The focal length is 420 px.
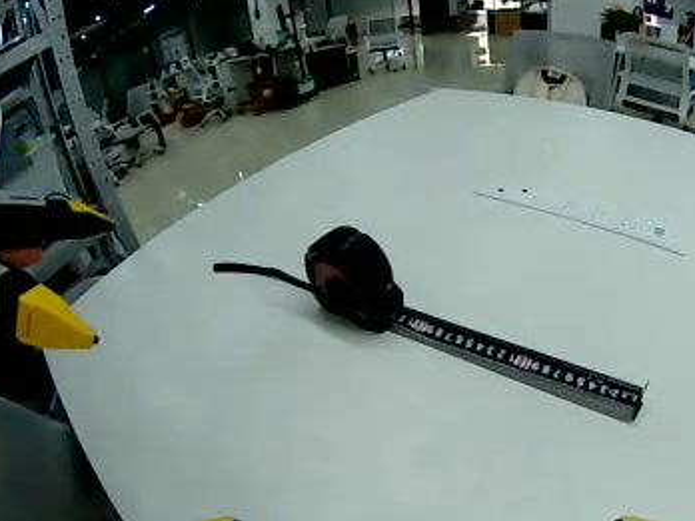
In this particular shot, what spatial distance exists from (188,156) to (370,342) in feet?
13.326

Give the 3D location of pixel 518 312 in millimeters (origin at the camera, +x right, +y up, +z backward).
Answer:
(158, -46, -368)

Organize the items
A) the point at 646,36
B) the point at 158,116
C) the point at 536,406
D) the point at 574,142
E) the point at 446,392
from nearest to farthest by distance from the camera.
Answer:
the point at 536,406
the point at 446,392
the point at 574,142
the point at 646,36
the point at 158,116

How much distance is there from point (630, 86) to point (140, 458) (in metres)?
3.033

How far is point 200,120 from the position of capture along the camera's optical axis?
491.2cm

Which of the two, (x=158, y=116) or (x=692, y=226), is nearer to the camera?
(x=692, y=226)

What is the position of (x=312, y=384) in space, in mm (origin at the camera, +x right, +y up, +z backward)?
(-32, -104, -351)

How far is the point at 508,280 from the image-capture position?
0.408 metres

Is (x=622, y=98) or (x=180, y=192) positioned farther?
(x=180, y=192)

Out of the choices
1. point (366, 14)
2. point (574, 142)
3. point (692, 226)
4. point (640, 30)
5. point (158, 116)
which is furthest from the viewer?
point (366, 14)

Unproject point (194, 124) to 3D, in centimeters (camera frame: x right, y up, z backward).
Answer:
(-198.6, 175.2, -497.8)

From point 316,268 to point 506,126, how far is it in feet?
2.018

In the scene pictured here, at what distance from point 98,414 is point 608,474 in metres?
0.478

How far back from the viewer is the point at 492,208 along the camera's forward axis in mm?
533

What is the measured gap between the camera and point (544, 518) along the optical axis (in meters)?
0.211

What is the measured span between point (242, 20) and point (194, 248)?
607.9 cm

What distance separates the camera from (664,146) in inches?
26.17

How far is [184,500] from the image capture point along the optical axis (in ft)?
0.918

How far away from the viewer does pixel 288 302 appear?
1.486 feet

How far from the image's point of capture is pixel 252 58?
4686 millimetres

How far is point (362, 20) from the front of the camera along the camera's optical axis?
5590 millimetres

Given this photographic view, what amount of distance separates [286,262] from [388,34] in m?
6.115

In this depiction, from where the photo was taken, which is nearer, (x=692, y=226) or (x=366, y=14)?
(x=692, y=226)
